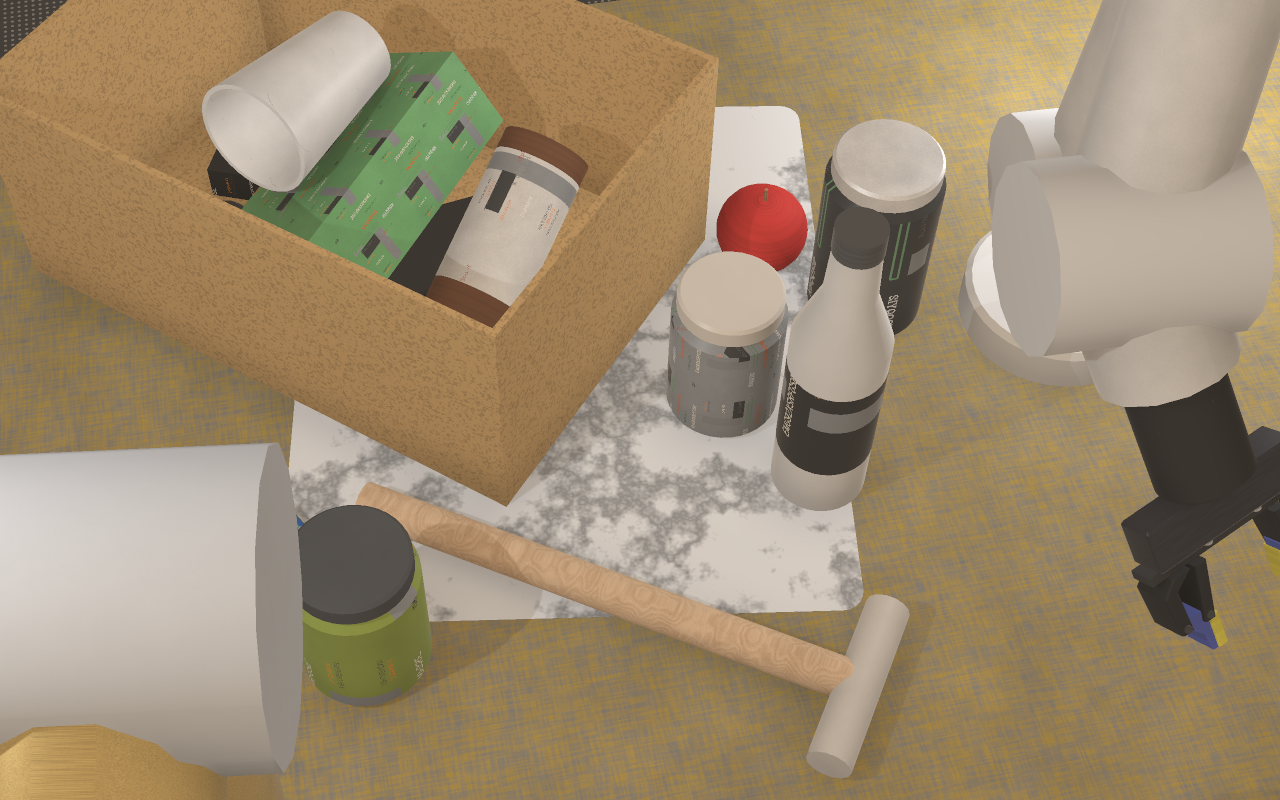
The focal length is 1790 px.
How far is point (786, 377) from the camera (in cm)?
105.2
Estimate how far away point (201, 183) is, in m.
1.273
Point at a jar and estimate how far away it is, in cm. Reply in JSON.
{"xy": [362, 606], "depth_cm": 95.1}
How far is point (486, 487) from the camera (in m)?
1.114
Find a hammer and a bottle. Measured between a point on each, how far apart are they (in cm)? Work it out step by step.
Hammer: pixel (684, 619), depth ≈ 104.7 cm
Bottle: pixel (836, 371), depth ≈ 101.0 cm
Offset in the image plane ≈ 16.8 cm
Depth offset = 104.7 - 101.0 = 3.7 cm
Distance = √(offset in the image plane² + depth offset²) = √(16.8² + 3.7²) = 17.2 cm
